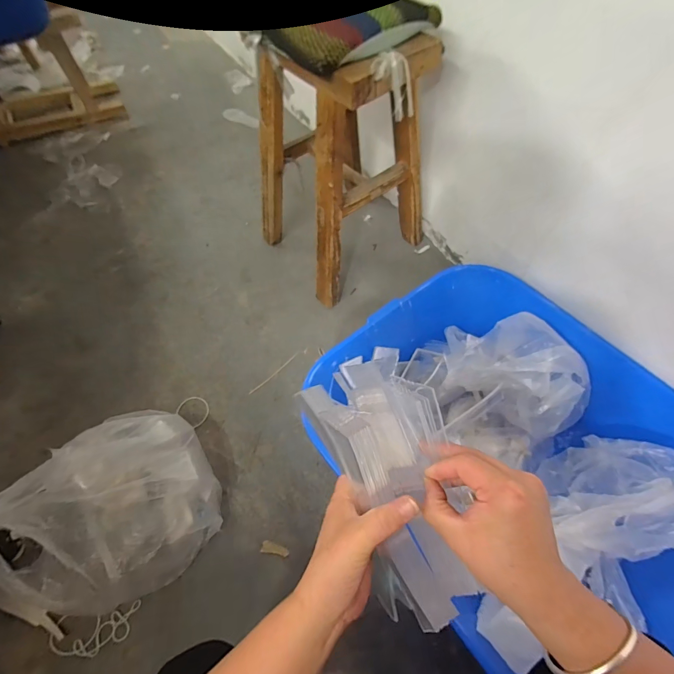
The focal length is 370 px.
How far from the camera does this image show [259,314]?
2.970 feet

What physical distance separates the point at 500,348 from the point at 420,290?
19.1 centimetres

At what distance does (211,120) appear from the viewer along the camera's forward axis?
1293 millimetres

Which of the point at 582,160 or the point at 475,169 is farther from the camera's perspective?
the point at 475,169

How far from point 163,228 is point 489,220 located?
2.882 feet

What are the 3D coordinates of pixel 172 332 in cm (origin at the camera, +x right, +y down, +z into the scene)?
(-39.3, -1.0, 87.8)

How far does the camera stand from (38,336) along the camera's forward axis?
0.869 m

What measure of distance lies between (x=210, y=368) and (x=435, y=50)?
0.729m

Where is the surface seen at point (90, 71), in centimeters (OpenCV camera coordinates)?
(-97.2, -105.1, 145.2)

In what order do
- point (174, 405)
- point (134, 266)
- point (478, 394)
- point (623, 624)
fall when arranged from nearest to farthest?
point (623, 624)
point (478, 394)
point (174, 405)
point (134, 266)

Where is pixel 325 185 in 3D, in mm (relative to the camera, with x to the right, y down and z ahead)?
(-21, -280, 679)

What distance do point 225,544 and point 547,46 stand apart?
958 mm

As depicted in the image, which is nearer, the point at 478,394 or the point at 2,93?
the point at 478,394

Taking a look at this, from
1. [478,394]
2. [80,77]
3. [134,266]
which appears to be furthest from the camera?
[80,77]

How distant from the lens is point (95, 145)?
1238 millimetres

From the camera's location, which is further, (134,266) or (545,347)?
(134,266)

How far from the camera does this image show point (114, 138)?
4.146 feet

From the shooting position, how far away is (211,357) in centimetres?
85.0

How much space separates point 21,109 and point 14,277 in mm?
789

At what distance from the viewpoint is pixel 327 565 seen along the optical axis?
0.907 ft

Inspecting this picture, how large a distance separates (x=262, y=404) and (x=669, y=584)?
27.70 inches

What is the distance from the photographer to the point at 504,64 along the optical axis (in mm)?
608

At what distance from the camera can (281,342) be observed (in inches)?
34.19
